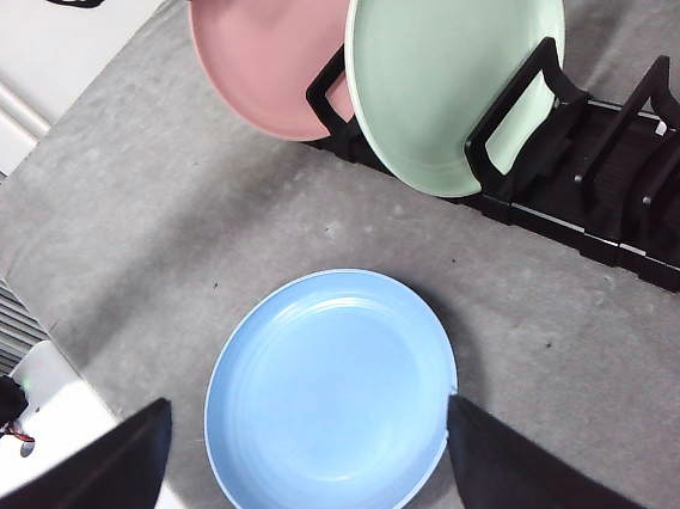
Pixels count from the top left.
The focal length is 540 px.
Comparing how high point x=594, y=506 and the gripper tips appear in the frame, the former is lower.
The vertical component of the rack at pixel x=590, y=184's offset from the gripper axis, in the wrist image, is 0.9 centimeters up.
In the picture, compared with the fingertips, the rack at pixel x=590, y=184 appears higher.
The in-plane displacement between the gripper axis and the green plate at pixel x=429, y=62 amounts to 8.7 centimeters to the right and 8.1 centimeters up.
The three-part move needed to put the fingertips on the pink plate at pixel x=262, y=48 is 4.1 centimeters to the left, 9.5 centimeters up and 43.1 centimeters forward.
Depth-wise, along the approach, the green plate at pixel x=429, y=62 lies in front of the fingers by 31.3 centimeters.
